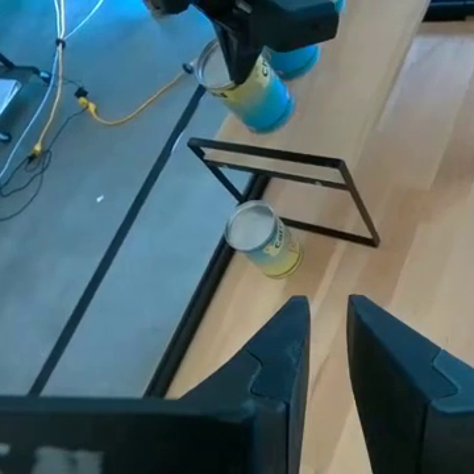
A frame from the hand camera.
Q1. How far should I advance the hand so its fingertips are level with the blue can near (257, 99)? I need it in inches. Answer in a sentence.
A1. Along where the gripper points, the separation between its tips and the blue can near (257, 99) is 14.8 in.

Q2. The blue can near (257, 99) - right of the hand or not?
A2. No.

